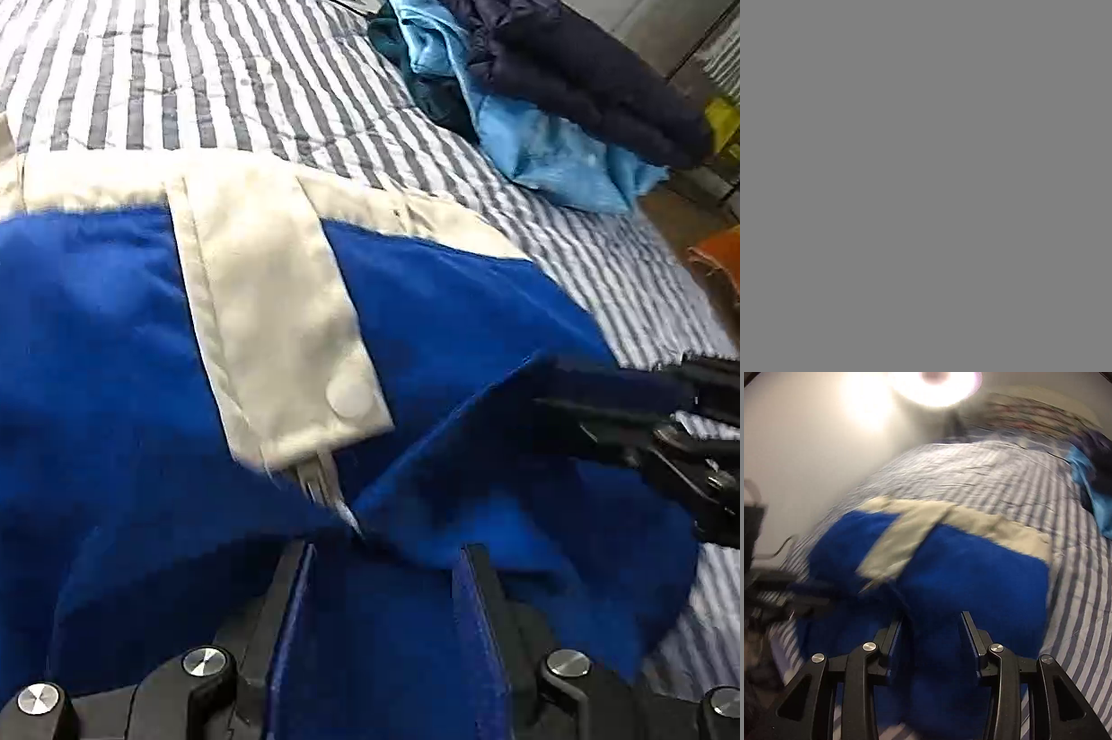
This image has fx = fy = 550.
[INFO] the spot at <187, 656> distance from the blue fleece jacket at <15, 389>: 3.1 inches
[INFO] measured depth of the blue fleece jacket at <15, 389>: 4.5 inches
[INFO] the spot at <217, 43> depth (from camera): 15.0 inches
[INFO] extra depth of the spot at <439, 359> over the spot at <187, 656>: 4.9 inches
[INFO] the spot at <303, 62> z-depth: 16.5 inches
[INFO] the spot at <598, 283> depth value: 16.2 inches
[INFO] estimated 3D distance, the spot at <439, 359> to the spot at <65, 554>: 5.4 inches
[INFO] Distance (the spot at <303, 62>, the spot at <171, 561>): 16.8 inches
